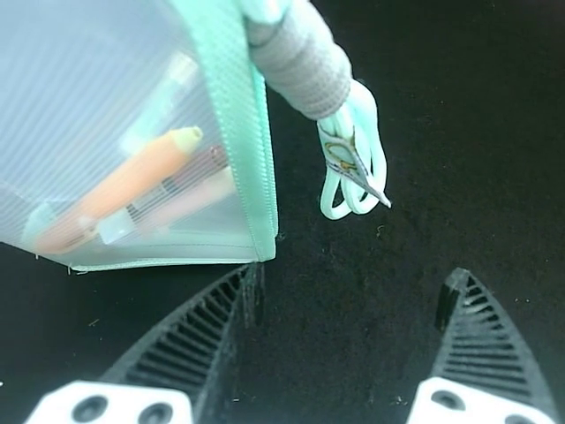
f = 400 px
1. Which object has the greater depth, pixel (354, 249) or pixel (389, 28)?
Pixel (389, 28)
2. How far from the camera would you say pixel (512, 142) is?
Approximately 0.293 m
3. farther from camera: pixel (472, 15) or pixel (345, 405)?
Pixel (472, 15)
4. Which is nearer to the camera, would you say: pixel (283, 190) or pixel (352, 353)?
Pixel (352, 353)
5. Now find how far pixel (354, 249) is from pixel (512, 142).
Approximately 0.143 m
